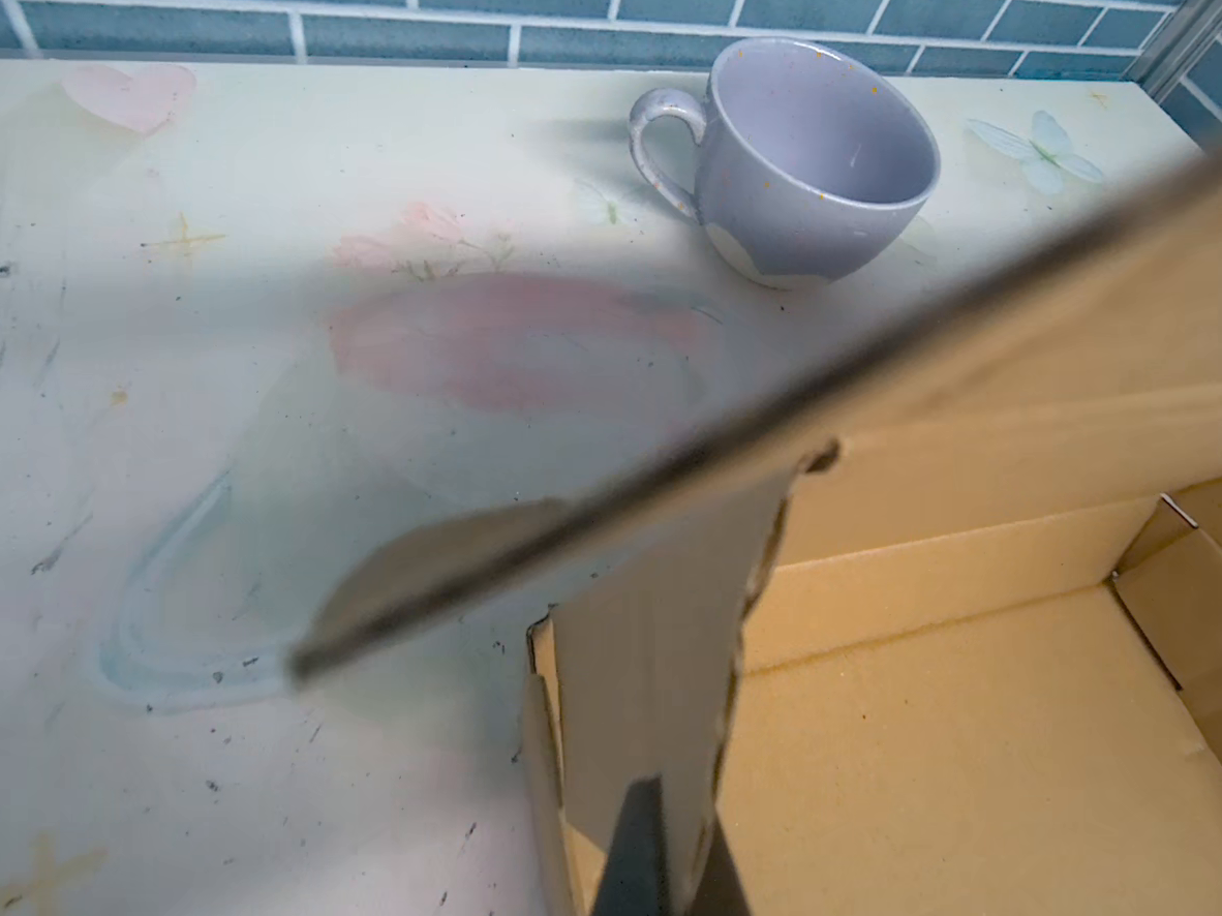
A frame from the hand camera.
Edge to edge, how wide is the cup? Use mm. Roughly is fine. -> 116 mm
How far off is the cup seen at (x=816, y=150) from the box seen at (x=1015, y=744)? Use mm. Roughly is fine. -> 284 mm
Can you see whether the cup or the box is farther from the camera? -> The cup
